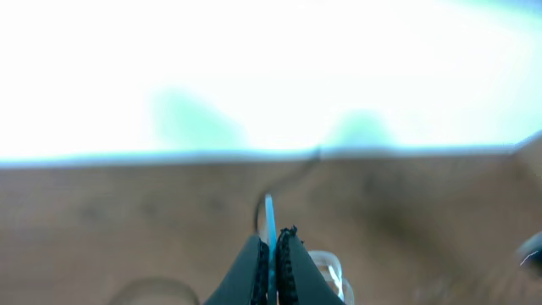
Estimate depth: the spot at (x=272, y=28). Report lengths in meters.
0.339 m

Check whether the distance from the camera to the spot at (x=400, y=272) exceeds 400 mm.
yes

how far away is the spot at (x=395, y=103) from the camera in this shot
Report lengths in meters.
0.527 m

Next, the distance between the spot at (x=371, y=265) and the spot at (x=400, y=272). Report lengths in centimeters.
6.0 cm

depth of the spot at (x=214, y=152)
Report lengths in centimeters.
53.4 cm

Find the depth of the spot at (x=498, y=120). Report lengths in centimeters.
66.3 cm

